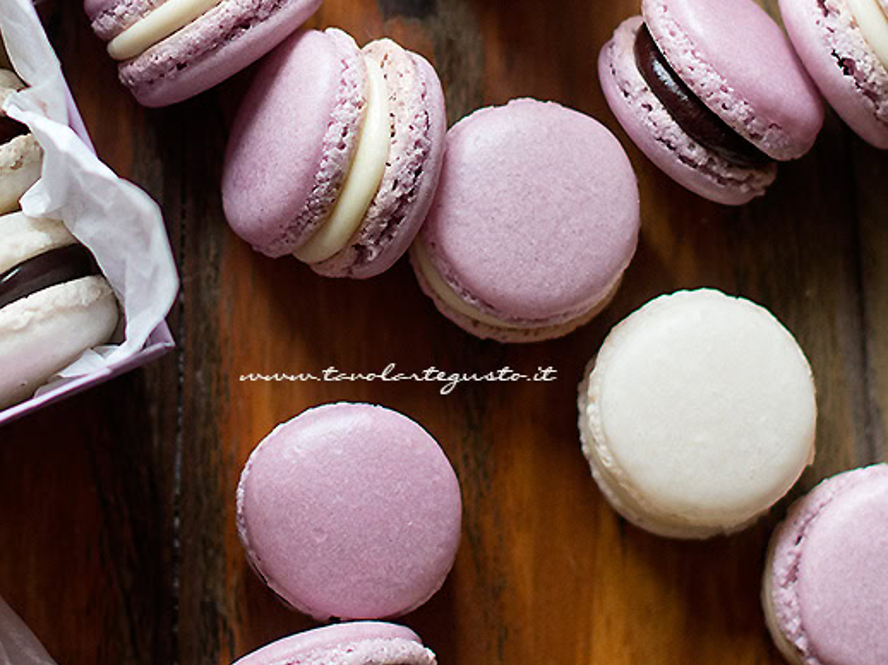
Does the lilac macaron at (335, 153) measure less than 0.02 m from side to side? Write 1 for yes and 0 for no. 0
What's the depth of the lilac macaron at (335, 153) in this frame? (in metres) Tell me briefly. Roughly 0.430 m.
